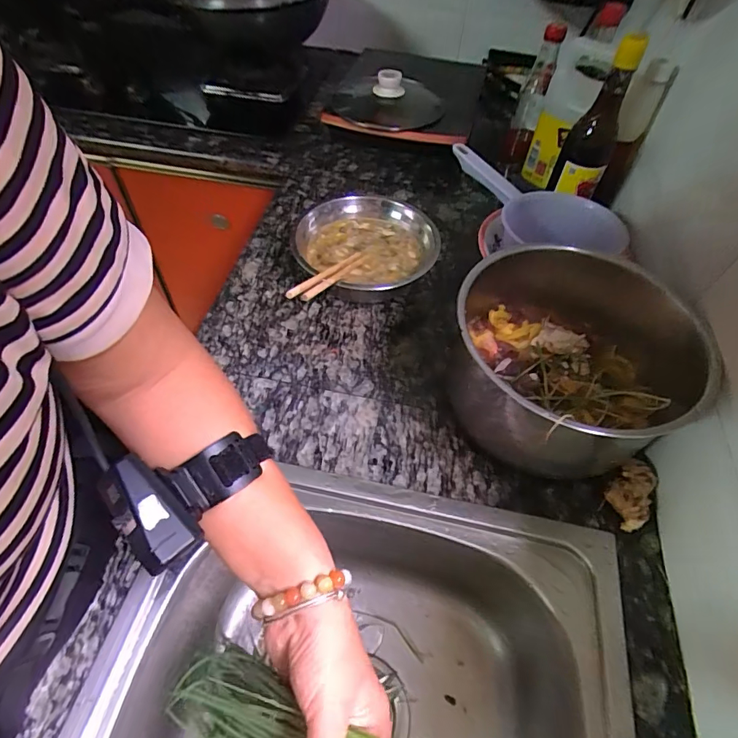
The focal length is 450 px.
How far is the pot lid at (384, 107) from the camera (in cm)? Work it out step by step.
Opposite edges: (331, 97), (443, 111)
True span ≈ 20.5 cm
Span in pixels = √((443 - 331)² + (111 - 97)²) = 113 px
Distance = focal length · true span / span in pixels = 450 · 20.5 / 113 = 81.6 cm
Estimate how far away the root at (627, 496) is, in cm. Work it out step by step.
Opposite edges: (631, 459), (631, 532)
True span ≈ 7.3 cm
Span in pixels = 532 - 459 = 73 px
Distance = focal length · true span / span in pixels = 450 · 7.3 / 73 = 45.0 cm
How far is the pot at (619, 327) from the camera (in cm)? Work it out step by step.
Opposite edges: (449, 365), (724, 365)
True span ≈ 29.0 cm
Span in pixels = 724 - 449 = 275 px
Distance = focal length · true span / span in pixels = 450 · 29.0 / 275 = 47.5 cm
